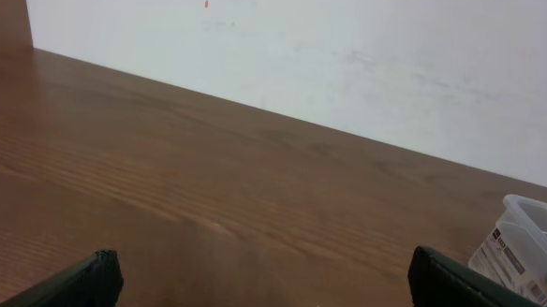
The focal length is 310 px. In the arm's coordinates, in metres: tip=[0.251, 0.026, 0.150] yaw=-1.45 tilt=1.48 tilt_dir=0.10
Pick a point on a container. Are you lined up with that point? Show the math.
Container: at (512, 258)
Where the gripper would land if lowered straight down: below the picture
Offset right in the picture ≈ 0.286 m
Offset up in the picture ≈ 0.138 m
Picture right, in the arm's axes = (cos(yaw), sin(yaw)) = (cos(-1.45), sin(-1.45)) = (0.121, -0.993)
Picture up, in the arm's axes = (-sin(yaw), cos(yaw)) = (0.993, 0.121)
Move = offset right × picture right + offset up × picture up = 0.286 × (0.121, -0.993) + 0.138 × (0.993, 0.121) = (0.172, -0.267) m
Target = tip + move = (0.251, 0.026) + (0.172, -0.267) = (0.423, -0.241) m
Distance to move = √(0.172² + (-0.267)²) = 0.318 m
Lined up (within 0.02 m)? 0.318 ≥ 0.02, so no
